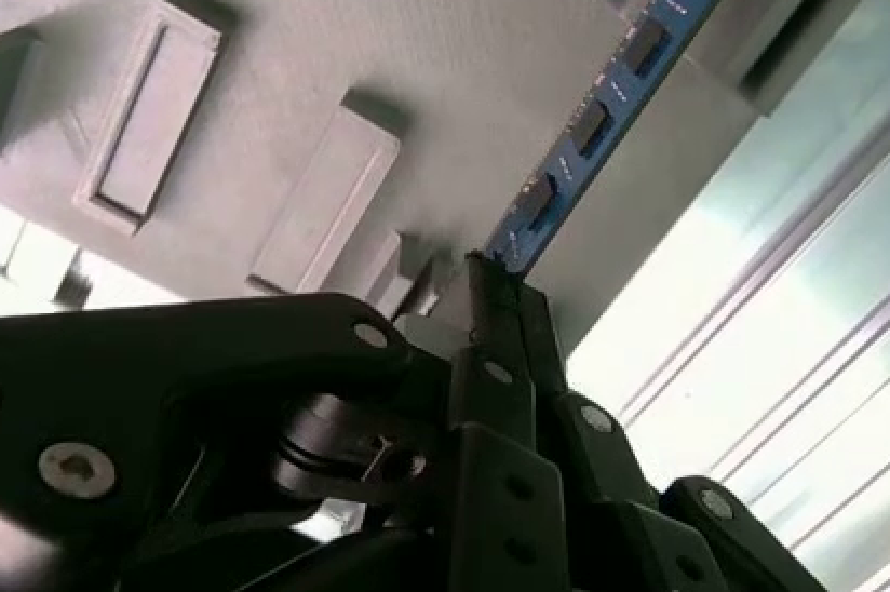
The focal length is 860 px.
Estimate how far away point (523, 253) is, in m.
0.16
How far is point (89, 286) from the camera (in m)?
0.25
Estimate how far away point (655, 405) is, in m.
0.26
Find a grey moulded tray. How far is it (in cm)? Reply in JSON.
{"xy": [178, 46], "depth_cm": 19.5}
